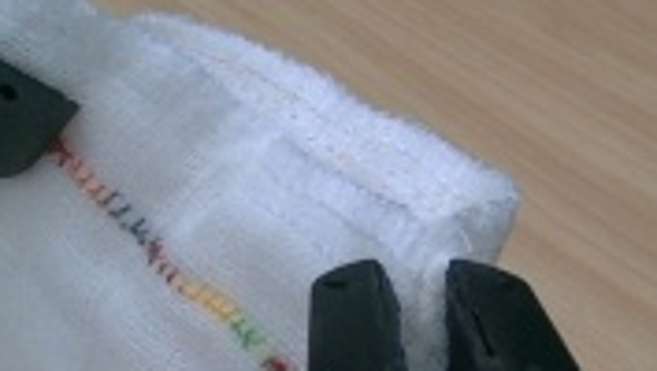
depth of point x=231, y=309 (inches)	4.5
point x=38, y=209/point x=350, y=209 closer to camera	point x=350, y=209
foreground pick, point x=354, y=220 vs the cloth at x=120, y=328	point x=354, y=220
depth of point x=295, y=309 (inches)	4.3
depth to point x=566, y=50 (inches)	12.0
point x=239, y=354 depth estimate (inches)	4.5
